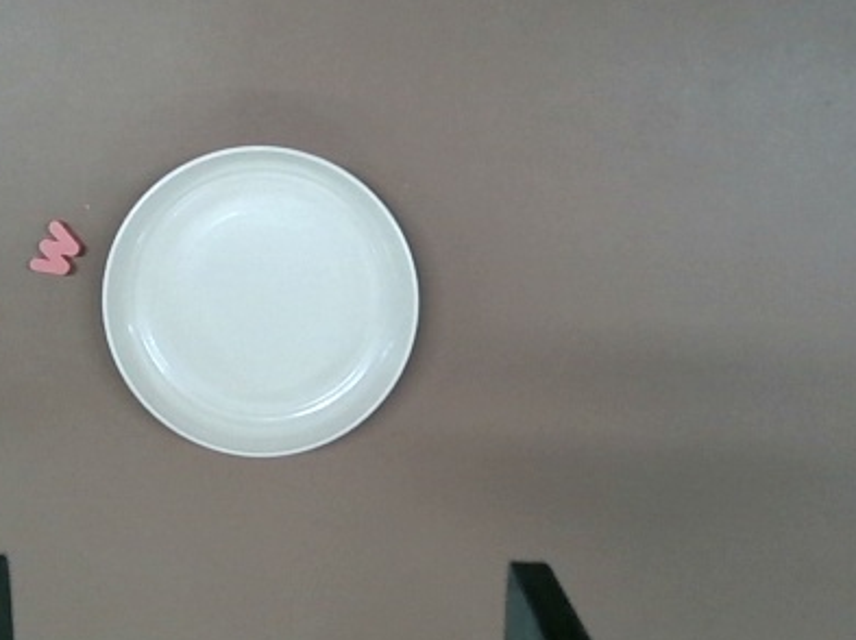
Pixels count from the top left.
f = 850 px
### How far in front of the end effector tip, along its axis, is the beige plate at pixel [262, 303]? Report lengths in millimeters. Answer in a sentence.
The remaining forward travel before the fingers are even with the beige plate at pixel [262, 303] is 389 mm.

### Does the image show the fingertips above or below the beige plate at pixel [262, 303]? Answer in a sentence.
In the image, the fingertips are below the beige plate at pixel [262, 303].

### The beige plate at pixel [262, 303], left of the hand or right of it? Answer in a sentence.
To line up with the beige plate at pixel [262, 303], the gripper must shift left.

